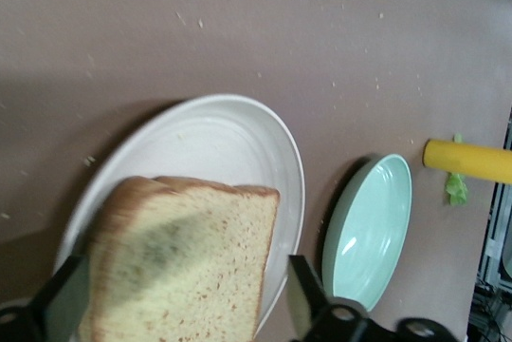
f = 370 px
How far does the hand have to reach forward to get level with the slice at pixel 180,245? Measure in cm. 3.2 cm forward.
